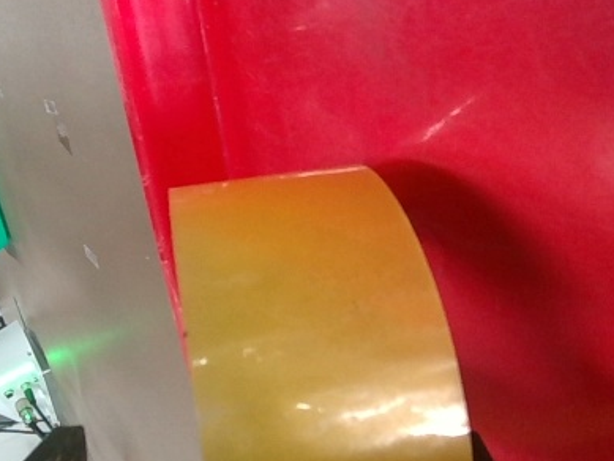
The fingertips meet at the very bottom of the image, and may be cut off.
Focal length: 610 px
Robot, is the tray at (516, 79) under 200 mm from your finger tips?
Yes.
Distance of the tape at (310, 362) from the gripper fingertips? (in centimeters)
Around 6.3 cm to the tape at (310, 362).
